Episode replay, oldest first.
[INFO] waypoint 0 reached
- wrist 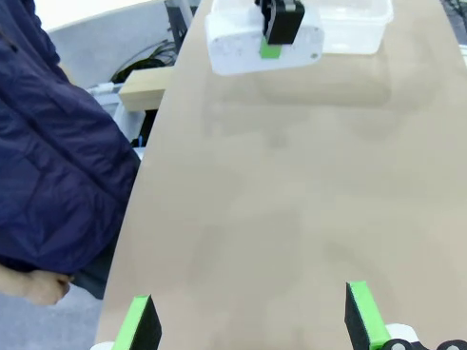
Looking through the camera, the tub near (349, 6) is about 684 mm away.
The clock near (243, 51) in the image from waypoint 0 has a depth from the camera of 385 mm.
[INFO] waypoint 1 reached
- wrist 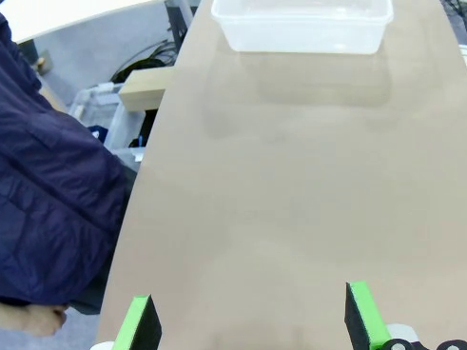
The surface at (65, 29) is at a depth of 2710 mm.
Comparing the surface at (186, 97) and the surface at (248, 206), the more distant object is the surface at (186, 97).
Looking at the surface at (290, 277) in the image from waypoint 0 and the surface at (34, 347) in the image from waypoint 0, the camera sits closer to the surface at (290, 277) in the image from waypoint 0.
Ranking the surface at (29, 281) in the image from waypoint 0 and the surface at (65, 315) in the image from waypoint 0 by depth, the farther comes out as the surface at (65, 315) in the image from waypoint 0.
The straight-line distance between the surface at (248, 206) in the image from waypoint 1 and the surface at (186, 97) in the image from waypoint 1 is 260 mm.
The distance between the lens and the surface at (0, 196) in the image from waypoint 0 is 415 mm.
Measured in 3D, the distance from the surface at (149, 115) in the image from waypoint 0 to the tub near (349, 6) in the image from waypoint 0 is 1282 mm.
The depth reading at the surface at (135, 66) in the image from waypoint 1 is 2122 mm.
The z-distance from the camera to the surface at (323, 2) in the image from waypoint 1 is 699 mm.
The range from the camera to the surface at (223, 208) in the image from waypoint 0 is 507 mm.
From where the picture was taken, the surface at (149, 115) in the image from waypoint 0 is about 1761 mm away.
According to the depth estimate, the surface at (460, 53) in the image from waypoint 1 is 579 mm from the camera.
